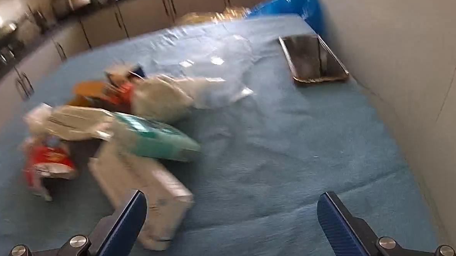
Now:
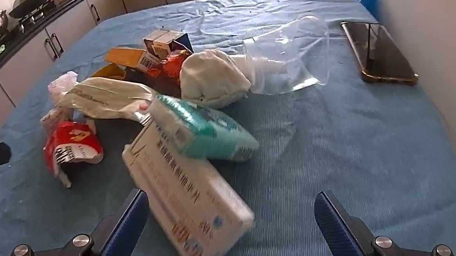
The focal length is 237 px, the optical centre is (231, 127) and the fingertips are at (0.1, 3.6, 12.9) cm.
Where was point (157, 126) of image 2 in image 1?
[117, 141]
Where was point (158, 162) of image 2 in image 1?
[120, 169]
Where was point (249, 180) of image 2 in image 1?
[193, 175]
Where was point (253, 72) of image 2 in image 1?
[195, 91]
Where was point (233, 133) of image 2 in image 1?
[175, 139]
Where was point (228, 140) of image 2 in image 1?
[170, 142]
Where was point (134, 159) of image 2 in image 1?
[101, 170]
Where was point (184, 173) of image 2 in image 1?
[138, 173]
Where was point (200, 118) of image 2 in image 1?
[147, 127]
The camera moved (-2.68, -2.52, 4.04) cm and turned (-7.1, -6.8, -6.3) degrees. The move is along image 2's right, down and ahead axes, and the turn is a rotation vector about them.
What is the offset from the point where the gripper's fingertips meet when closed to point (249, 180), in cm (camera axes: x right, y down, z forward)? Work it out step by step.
Match in image 1: (193, 175)
Lens distortion: small
Without the rotation = (193, 175) rotated by (7.1, 6.8, 6.3) degrees = (219, 142)
Parallax in y = 142 − 180 = -38 px
Pixels from centre = 142 − 127 = 15 px
Depth = (focal length × move down − pixels from centre × move ahead) / parallax = (237 × (-2.52) − 15 × 4.04) / (-38) = (-597.24 − 60.6) / (-38) = -657.84 / (-38) = 17.3 cm
Right of the camera = (x − centre x) × depth / focal length = (249 − 231) × 17.3 / 237 = 1.3 cm
Down from the camera = (y − centre y) × depth / focal length = (180 − 127) × 17.3 / 237 = 3.9 cm
Offset = (right, down, depth) − fingertips = (1.3, 3.9, 17.3) − (0.1, 3.6, 12.9) = (1.2, 0.3, 4.4) cm
Between the fingers? no
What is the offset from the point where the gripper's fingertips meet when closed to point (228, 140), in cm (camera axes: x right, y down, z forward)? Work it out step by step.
Match in image 1: (170, 142)
Lens distortion: small
Without the rotation = (170, 142) rotated by (7.1, 6.8, 6.3) degrees = (200, 107)
Parallax in y = 107 − 140 = -33 px
Pixels from centre = 107 − 127 = -20 px
Depth = (focal length × move down − pixels from centre × move ahead) / parallax = (237 × (-2.52) − (-20) × 4.04) / (-33) = (-597.24 − (-80.8)) / (-33) = -516.44 / (-33) = 15.6 cm
Right of the camera = (x − centre x) × depth / focal length = (228 − 231) × 15.6 / 237 = -0.2 cm
Down from the camera = (y − centre y) × depth / focal length = (140 − 127) × 15.6 / 237 = 0.9 cm
Offset = (right, down, depth) − fingertips = (-0.2, 0.9, 15.6) − (0.1, 3.6, 12.9) = (-0.3, -2.7, 2.7) cm
Between the fingers? no
